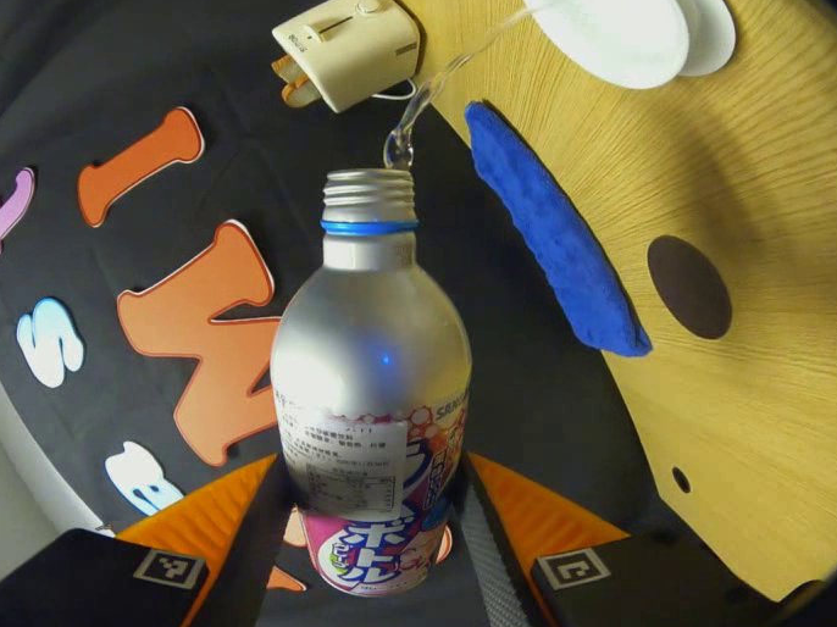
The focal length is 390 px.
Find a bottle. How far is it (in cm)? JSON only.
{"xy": [370, 359], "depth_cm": 9.6}
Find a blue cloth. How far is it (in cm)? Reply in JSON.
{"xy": [559, 239], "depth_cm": 39.0}
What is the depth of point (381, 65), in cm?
41.3
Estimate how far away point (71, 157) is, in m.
0.575
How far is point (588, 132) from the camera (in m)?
0.241
